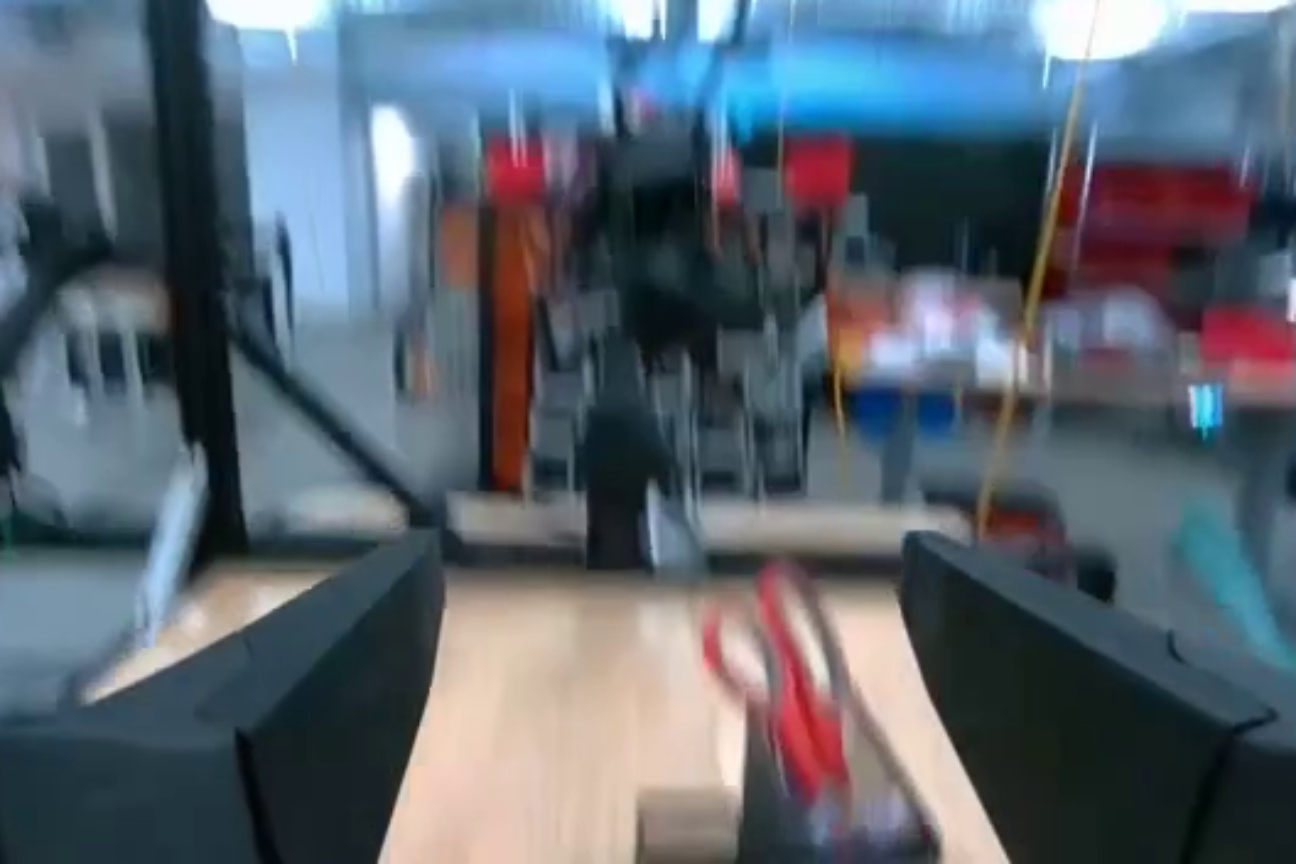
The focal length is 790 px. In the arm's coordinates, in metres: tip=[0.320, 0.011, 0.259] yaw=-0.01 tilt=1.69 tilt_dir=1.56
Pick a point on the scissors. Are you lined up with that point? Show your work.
Scissors: pixel (786, 681)
Spot straight below the gripper: below the picture
Offset right in the picture ≈ 0.082 m
Offset up in the picture ≈ 0.220 m
Picture right, in the arm's axes = (cos(yaw), sin(yaw)) = (cos(-0.01), sin(-0.01)) = (1.000, -0.010)
Picture up, in the arm's axes = (-sin(yaw), cos(yaw)) = (0.010, 1.000)
Move = offset right · picture right + offset up · picture up = 0.082 · (1.000, -0.010) + 0.220 · (0.010, 1.000) = (0.084, 0.219) m
New position = tip + move = (0.320, 0.011) + (0.084, 0.219) = (0.404, 0.230) m
Distance to move = √(0.084² + 0.219²) = 0.235 m
Lined up (within 0.02 m)? 0.235 ≥ 0.02, so no
